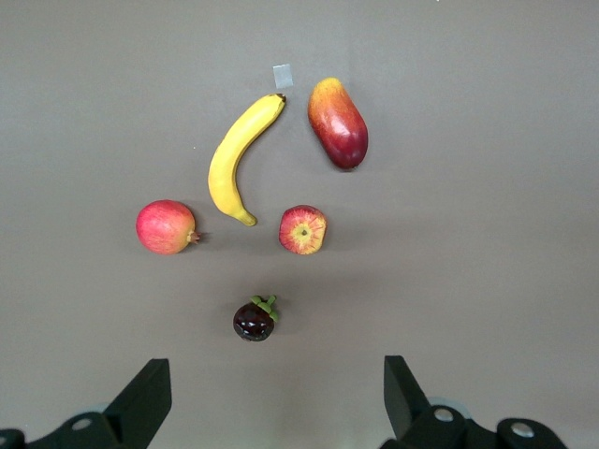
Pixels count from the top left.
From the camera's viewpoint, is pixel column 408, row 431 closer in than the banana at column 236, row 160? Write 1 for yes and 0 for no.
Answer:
1
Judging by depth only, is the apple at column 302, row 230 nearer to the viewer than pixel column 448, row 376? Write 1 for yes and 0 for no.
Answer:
1
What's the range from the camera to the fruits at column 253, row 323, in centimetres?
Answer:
around 53 centimetres
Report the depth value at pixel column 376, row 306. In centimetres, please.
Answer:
around 57 centimetres
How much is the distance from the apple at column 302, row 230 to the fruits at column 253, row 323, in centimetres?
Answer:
around 16 centimetres
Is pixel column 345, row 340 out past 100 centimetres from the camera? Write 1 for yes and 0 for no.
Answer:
0
